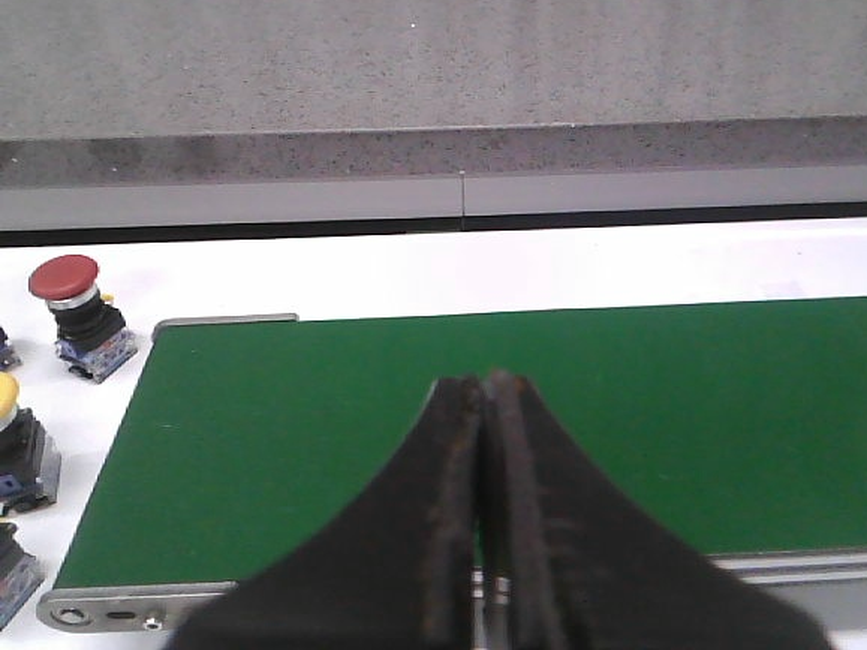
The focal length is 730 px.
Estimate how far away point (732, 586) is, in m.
0.064
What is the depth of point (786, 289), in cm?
52.5
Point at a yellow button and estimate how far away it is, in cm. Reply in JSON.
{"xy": [8, 384], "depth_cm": 37.0}
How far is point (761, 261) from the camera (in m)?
0.549
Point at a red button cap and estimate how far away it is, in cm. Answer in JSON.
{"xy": [65, 276], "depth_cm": 43.4}
